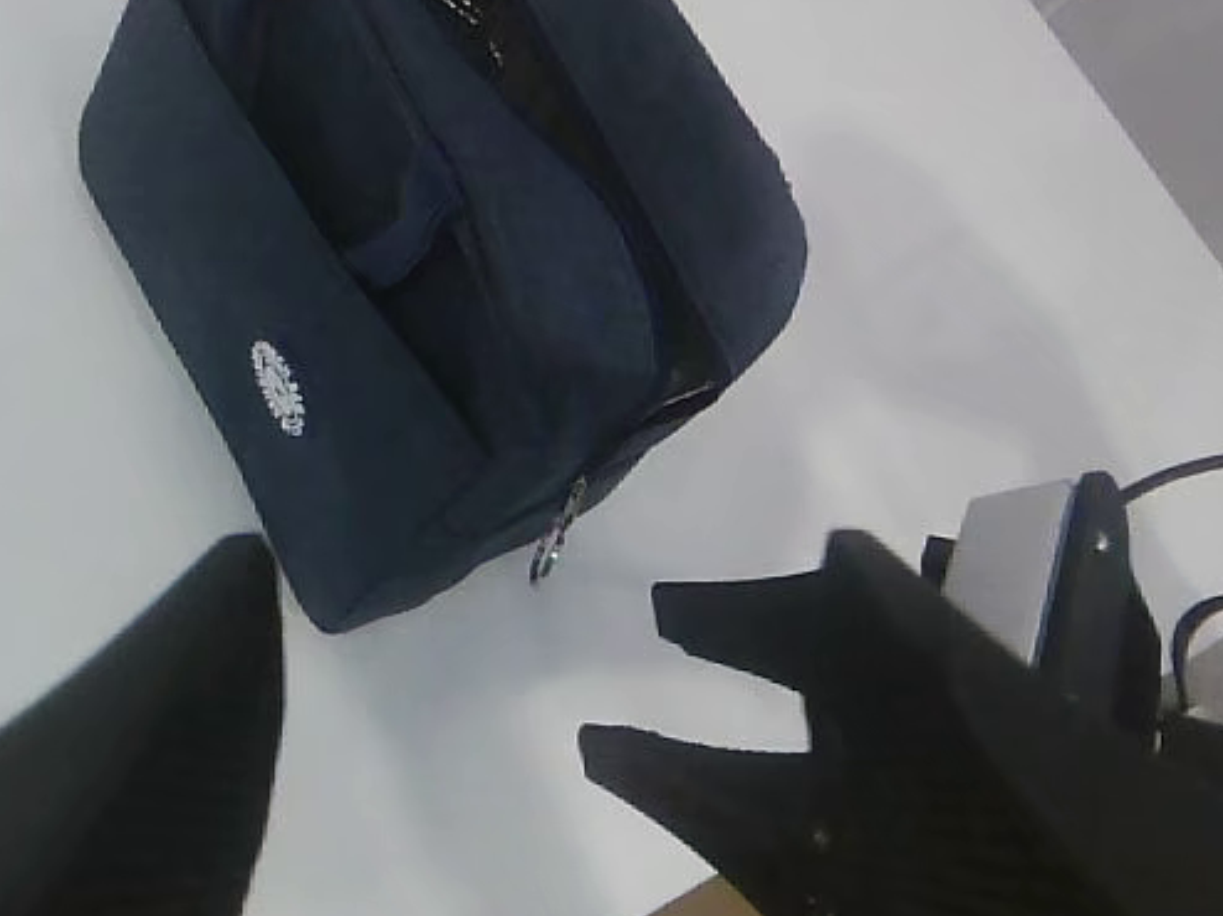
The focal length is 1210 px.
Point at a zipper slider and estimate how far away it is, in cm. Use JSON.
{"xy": [550, 548], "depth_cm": 43.3}
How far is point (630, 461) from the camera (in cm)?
39.9
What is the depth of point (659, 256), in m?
0.340
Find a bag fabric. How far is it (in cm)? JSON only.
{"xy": [444, 204], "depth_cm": 30.3}
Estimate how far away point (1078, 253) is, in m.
0.710
